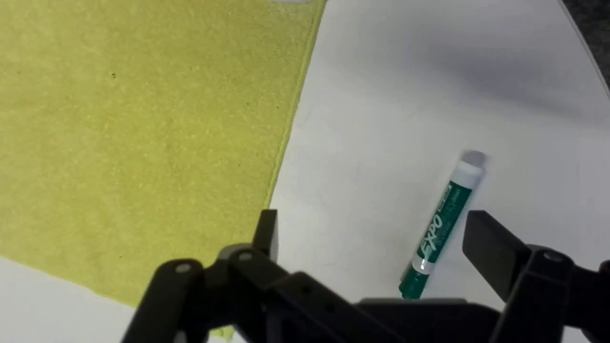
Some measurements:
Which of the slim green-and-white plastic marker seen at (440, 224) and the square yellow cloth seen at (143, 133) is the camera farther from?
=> The square yellow cloth
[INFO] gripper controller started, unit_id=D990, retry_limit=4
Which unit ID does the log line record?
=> The log line records the unit ID D990.
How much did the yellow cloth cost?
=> The photo doesn't show what the cloth cost, so I can't tell.
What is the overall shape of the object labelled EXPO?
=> A slim cylinder
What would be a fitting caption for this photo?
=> A robot gripper hovers over a white surface holding a green marker and a yellow cloth.
